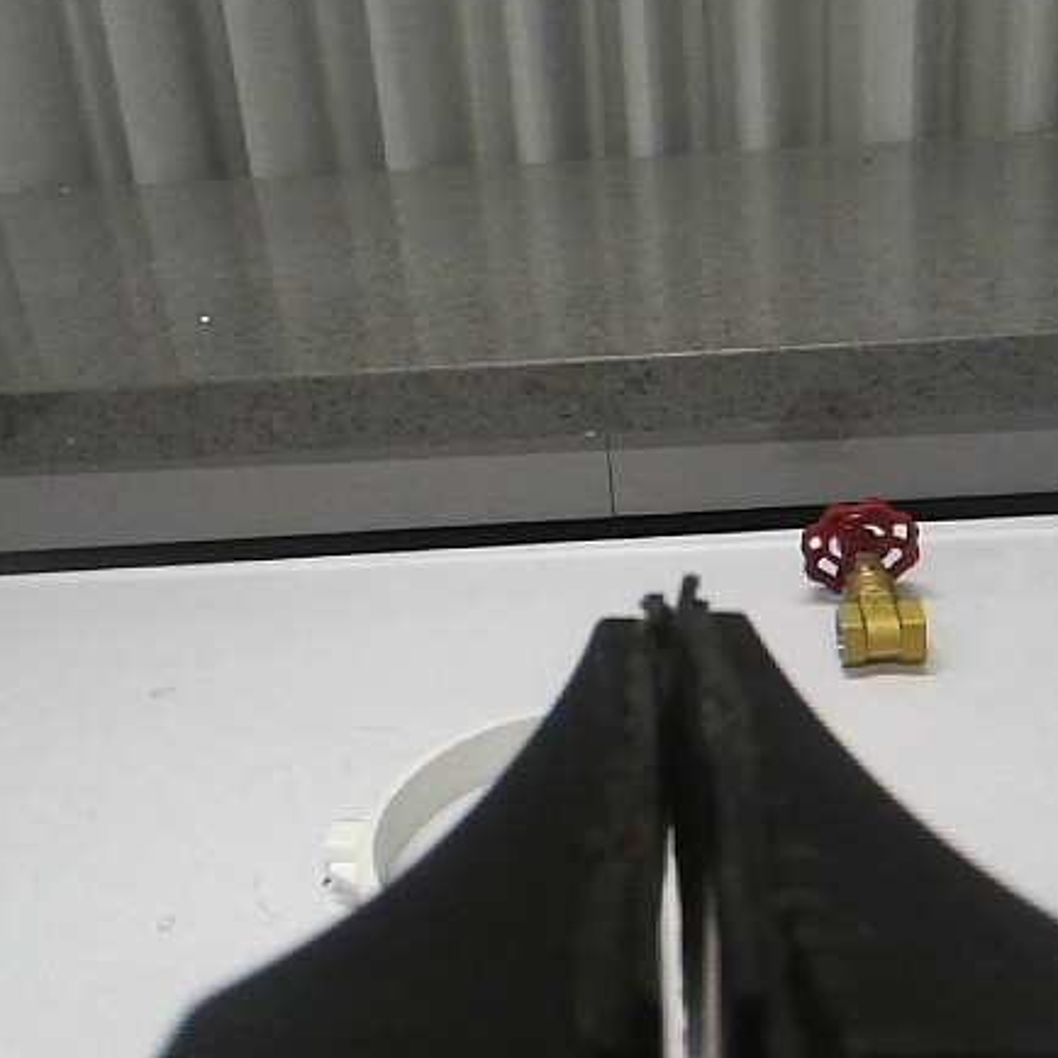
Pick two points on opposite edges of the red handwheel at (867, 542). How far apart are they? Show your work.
Actual span ≈ 5.1 cm
Edges: (802, 552), (918, 535)
Span in the image = √((918 - 802)² + (552 - 535)²) = 117 px
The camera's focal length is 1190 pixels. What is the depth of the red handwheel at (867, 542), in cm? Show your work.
Distance = focal length × actual span / span in the image = 1190 × 5.1 / 117 = 51.9 cm
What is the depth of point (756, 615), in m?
0.527
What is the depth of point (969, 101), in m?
1.134
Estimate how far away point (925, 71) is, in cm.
110.1
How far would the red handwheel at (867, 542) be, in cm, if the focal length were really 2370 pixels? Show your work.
Distance = focal length × actual span / span in the image = 2370 × 5.1 / 117 = 103.3 cm
